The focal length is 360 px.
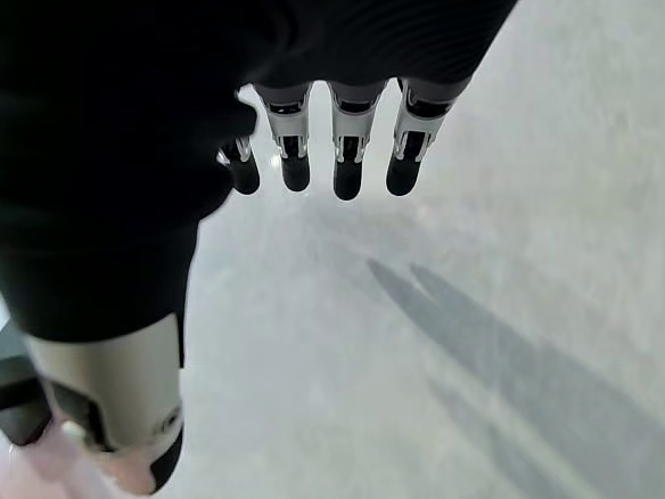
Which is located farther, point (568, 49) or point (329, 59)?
point (568, 49)

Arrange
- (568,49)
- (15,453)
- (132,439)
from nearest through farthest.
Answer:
(132,439)
(15,453)
(568,49)

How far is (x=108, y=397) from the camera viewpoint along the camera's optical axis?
0.195 ft

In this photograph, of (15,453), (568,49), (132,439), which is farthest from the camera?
(568,49)

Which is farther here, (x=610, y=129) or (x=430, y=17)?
(x=610, y=129)

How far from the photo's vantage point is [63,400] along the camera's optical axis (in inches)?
2.32

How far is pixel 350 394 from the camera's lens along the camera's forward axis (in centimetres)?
23.4

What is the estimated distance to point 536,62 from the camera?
24.7cm

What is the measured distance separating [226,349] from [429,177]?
0.185m

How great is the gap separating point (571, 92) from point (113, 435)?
0.293 meters

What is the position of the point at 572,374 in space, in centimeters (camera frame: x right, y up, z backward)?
(14.2, -7.4, -21.5)

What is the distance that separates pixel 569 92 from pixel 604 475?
0.232 meters

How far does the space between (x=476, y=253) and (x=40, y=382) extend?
27.9 cm

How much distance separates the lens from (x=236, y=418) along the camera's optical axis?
242 mm

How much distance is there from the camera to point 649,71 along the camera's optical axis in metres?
0.235

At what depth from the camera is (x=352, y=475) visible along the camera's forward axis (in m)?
0.226

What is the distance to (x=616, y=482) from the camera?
203mm

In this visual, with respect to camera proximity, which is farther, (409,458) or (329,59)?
(409,458)

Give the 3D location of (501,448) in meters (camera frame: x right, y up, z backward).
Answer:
(0.102, -0.120, -0.215)

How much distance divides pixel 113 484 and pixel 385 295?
19.4 cm

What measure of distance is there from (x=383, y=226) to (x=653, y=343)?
0.170 meters

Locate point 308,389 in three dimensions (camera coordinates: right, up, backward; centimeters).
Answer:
(-1.7, -9.5, -23.9)

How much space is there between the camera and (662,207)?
0.729ft
